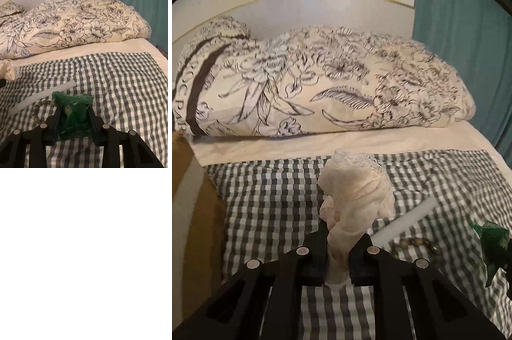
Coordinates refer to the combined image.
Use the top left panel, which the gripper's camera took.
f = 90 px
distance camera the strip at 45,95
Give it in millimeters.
226 millimeters.
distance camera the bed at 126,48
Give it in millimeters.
349 millimeters.
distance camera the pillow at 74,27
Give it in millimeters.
334 millimeters.
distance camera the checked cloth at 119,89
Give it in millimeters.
220 millimeters.
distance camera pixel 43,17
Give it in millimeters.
316 millimeters.
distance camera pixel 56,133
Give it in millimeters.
67 millimeters.
